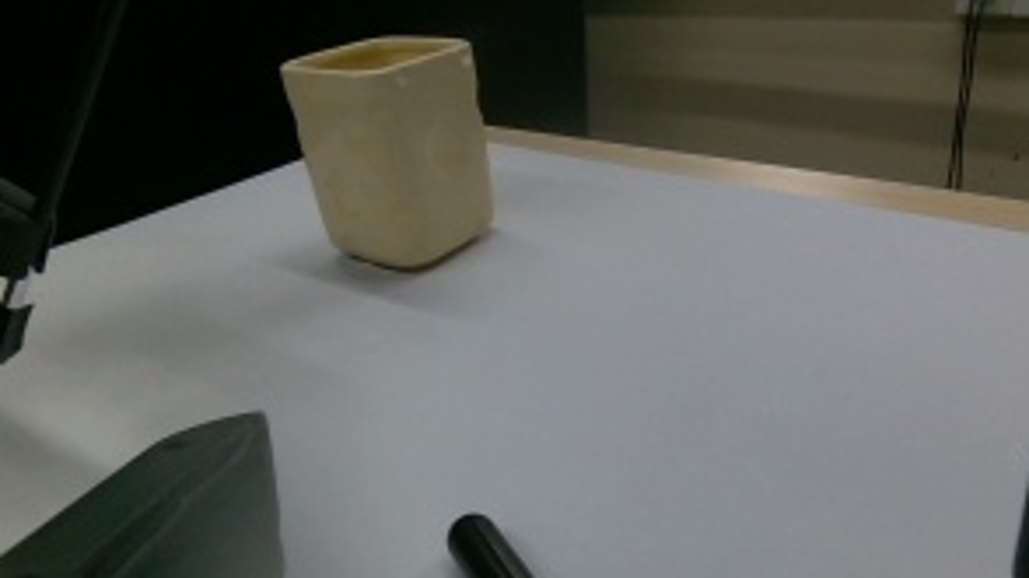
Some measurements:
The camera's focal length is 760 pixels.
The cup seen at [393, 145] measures 10.1 centimetres across.
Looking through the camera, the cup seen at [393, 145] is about 38.5 centimetres away.
